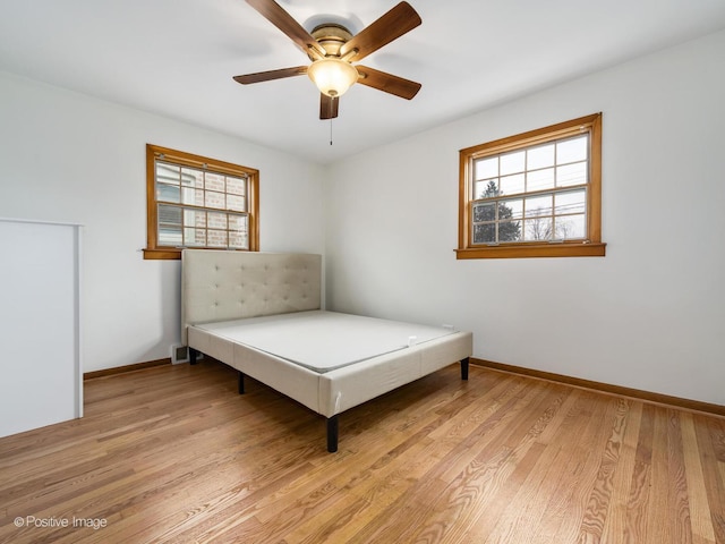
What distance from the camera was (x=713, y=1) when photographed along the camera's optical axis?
183cm

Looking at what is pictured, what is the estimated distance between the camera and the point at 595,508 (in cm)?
133

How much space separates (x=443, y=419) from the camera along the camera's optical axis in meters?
2.11

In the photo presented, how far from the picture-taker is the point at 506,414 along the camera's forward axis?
7.15 feet

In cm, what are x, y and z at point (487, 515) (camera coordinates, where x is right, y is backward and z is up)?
(52, -130, -100)

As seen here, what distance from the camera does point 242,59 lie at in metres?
2.31

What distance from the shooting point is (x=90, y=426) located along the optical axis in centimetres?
199

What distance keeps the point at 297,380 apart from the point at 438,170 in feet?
8.76

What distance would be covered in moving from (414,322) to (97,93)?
3767 millimetres

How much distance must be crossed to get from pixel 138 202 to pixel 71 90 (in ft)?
3.32

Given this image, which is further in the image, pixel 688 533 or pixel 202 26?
pixel 202 26

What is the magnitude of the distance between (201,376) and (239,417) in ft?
3.52

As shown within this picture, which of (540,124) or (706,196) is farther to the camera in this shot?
(540,124)

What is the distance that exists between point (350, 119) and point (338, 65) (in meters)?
1.50

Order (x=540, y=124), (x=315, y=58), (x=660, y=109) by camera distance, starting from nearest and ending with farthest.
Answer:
(x=315, y=58), (x=660, y=109), (x=540, y=124)

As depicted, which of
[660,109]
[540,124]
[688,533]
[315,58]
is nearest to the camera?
[688,533]

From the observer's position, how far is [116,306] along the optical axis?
298 centimetres

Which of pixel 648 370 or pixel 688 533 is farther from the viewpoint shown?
pixel 648 370

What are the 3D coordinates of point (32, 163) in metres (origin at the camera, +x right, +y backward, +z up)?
(-2.70, -2.58, 0.88)

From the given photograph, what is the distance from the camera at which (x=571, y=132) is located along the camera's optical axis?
2.68 m

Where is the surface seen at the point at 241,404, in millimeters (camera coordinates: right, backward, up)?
(-904, -2365, -989)

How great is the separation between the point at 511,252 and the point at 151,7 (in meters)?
3.16

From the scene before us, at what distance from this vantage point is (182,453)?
1.72 m
